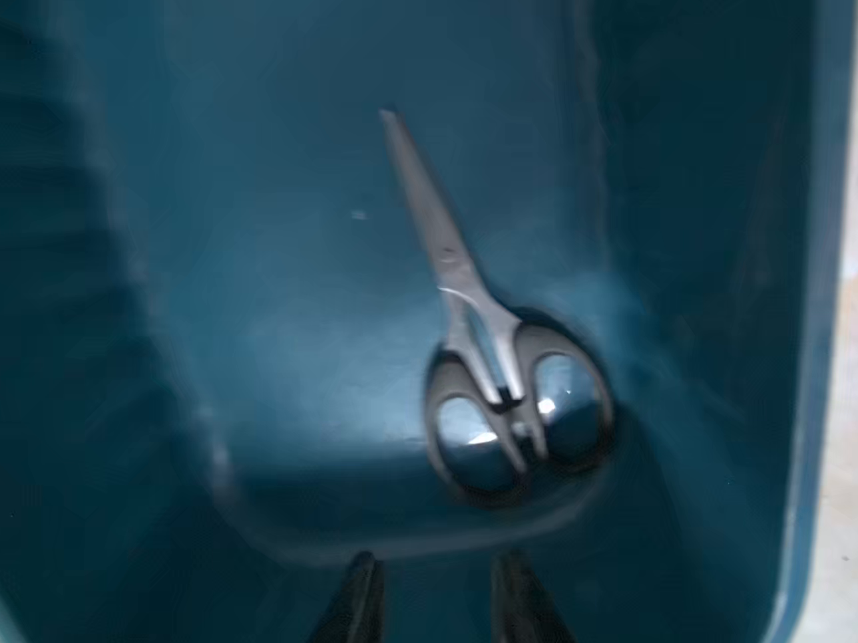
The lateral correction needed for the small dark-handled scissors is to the right.
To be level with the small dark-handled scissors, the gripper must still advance 2 inches.
